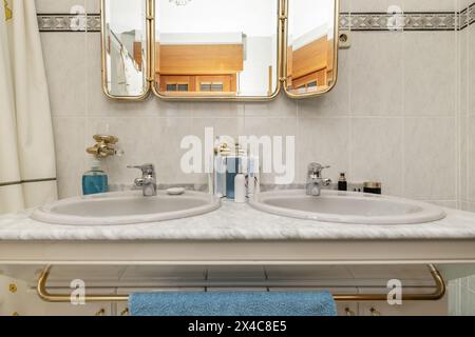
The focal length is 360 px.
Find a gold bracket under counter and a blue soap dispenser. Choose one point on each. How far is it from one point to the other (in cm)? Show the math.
Gold bracket under counter: pixel (338, 296), depth ≈ 91.9 cm
Blue soap dispenser: pixel (95, 179), depth ≈ 128.9 cm
Gap in the image plane ≈ 81.1 cm
Depth gap = 128.9 − 91.9 = 37.0 cm
Total distance = √(gap in the image plane² + depth gap²) = √(81.1² + 37.0²) = 89.1 cm
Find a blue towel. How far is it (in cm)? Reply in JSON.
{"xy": [232, 304], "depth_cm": 87.1}
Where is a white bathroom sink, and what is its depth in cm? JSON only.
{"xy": [347, 206], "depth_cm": 121.1}
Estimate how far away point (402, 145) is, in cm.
138.0
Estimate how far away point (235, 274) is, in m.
0.956
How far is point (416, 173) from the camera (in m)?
1.385
